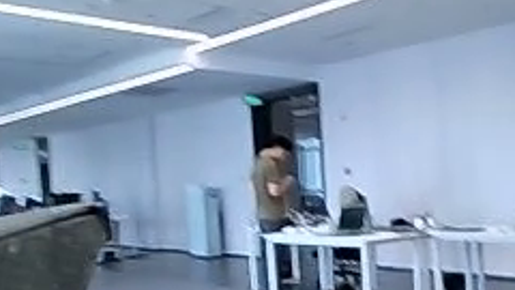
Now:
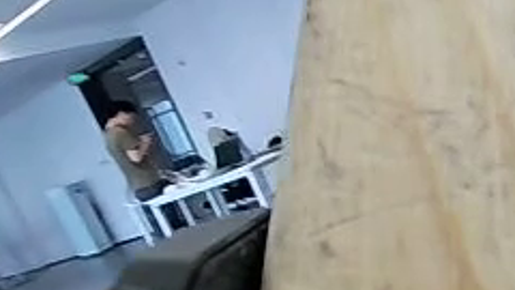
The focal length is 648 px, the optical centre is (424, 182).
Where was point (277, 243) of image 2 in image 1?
moved
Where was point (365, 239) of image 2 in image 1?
out of view
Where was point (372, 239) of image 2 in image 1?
out of view
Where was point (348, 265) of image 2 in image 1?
out of view
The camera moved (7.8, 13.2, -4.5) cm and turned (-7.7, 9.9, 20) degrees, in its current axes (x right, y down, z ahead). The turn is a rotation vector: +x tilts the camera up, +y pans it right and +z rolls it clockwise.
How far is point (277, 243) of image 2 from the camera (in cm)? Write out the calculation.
Same point in image 1: it moved, so can't triangulate
Depth: about 7.7 cm
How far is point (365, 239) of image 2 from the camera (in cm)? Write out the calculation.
Same point in image 1: out of view, so can't triangulate
Depth: about 7.6 cm
